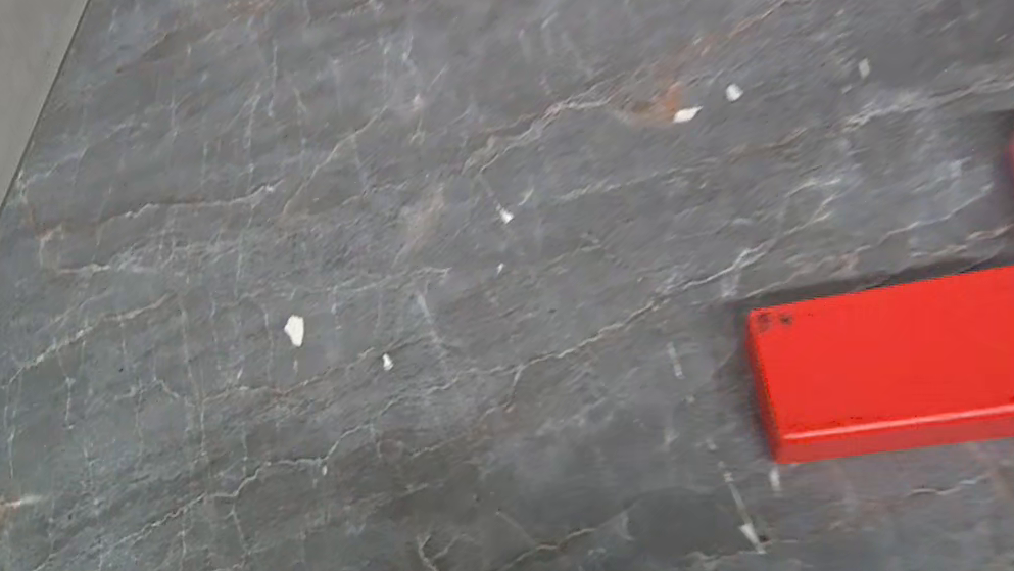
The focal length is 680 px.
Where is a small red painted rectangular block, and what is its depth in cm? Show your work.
Position in the image: (960, 359)
Endpoints: (922, 282), (950, 443)
Apparent size = √((950 − 922)² + (443 − 282)²) = 163 px
Real size ≈ 3.2 cm
Depth = focal length × real size ÷ apparent size = 680 × 3.2 ÷ 163 = 13.3 cm
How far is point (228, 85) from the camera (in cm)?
26.7
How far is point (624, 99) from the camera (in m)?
0.205
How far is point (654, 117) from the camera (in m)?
0.199
